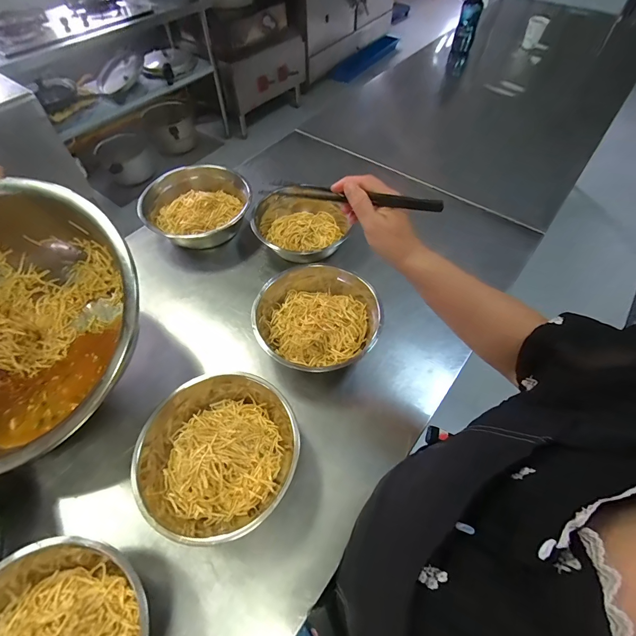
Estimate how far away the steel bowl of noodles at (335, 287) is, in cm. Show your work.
Opposite edges: (250, 316), (382, 316)
Physical span ≈ 25.3 cm
Span in pixels = 382 − 250 = 132 px
Focal length ≈ 340 px
Distance from the camera = focal length × physical span / span in pixels = 340 × 25.3 / 132 = 65.2 cm
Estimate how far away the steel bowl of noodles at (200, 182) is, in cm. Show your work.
Opposite edges: (136, 205), (250, 205)
Physical span ≈ 27.1 cm
Span in pixels = 250 − 136 = 114 px
Distance from the camera = focal length × physical span / span in pixels = 340 × 27.1 / 114 = 80.8 cm
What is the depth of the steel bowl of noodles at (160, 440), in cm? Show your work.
Opposite edges: (216, 373), (214, 545)
Physical span ≈ 26.8 cm
Span in pixels = √((216 − 214)² + (545 − 373)²) = 172 px
Distance from the camera = focal length × physical span / span in pixels = 340 × 26.8 / 172 = 53.0 cm
